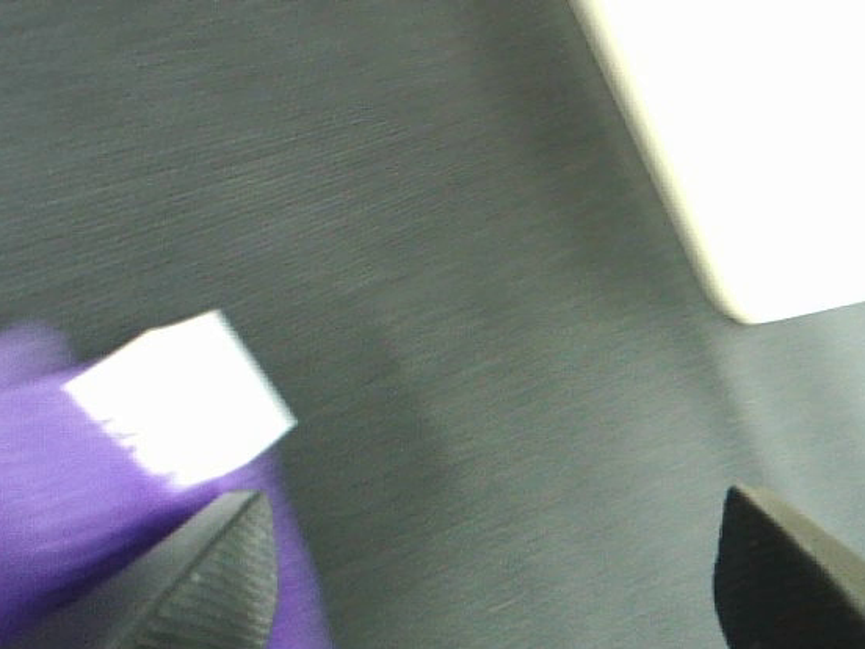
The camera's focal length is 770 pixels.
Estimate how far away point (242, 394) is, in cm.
14.8
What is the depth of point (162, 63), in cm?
15.7
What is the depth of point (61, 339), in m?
0.128
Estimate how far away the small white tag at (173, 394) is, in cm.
13.7
